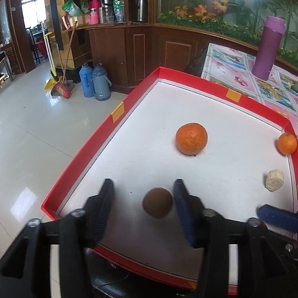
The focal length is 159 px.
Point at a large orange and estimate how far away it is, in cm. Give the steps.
Pixel: (192, 138)
Opposite edges: (179, 151), (203, 126)
Apparent size = sqrt((203 - 179)^2 + (151 - 126)^2) = 35 px
Actual size ≈ 3.5 cm
Distance from the camera = focal length * actual size / apparent size = 159 * 3.5 / 35 = 15.9 cm
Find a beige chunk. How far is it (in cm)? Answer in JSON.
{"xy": [274, 180], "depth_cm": 13.0}
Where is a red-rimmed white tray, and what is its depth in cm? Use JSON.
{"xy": [83, 153], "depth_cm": 13.6}
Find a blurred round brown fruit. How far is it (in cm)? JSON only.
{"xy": [158, 202], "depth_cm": 11.3}
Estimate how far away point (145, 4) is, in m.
1.061
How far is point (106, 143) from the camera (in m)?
0.169
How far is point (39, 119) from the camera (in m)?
1.432
